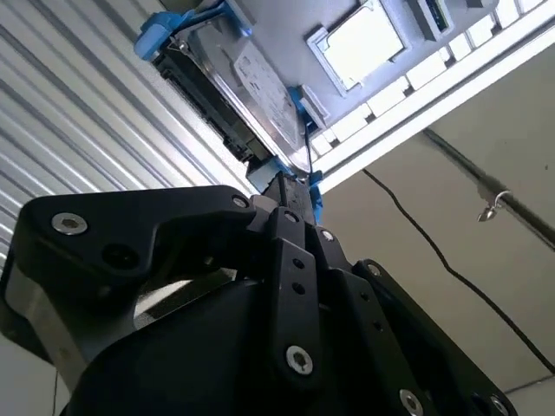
deeper object, point 310,62 vs point 330,211 - point 330,211
deeper object, point 212,195 vs point 169,69 - point 169,69
deeper object, point 492,282 vs point 82,242 - point 492,282
range to point 536,113 - 111 centimetres
